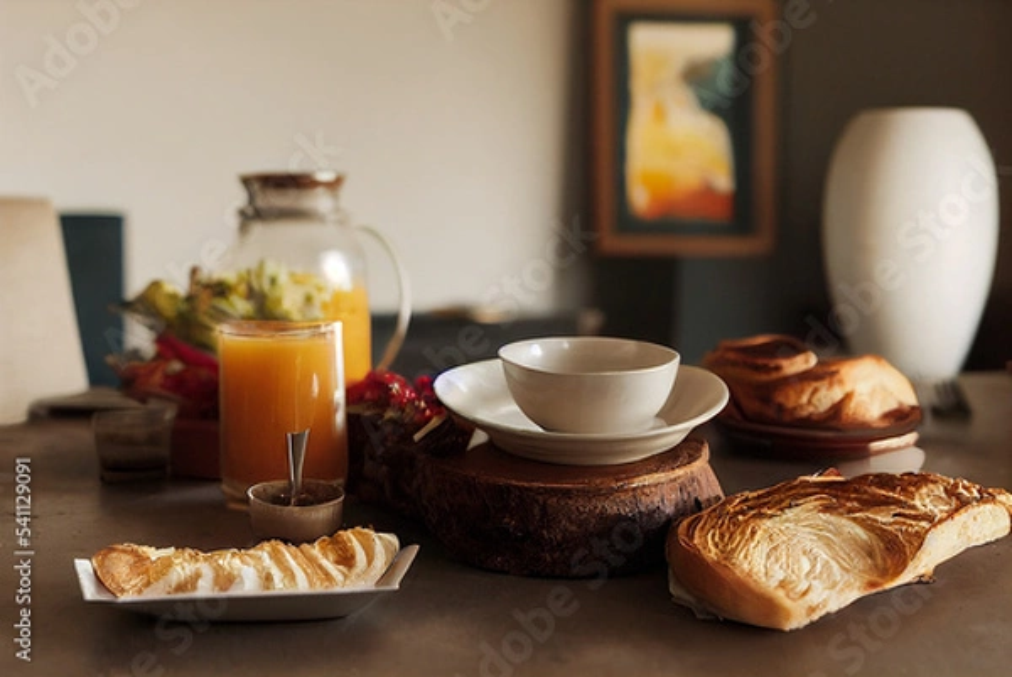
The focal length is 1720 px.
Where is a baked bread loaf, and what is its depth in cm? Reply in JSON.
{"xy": [247, 566], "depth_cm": 98.2}
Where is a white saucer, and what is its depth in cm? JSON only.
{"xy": [562, 448], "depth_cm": 105.3}
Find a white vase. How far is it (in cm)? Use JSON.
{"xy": [911, 237], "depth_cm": 170.4}
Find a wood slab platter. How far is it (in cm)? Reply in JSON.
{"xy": [560, 509], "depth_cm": 103.2}
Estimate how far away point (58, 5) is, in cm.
231.6
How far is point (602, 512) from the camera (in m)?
1.036
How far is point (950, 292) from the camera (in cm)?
171.3
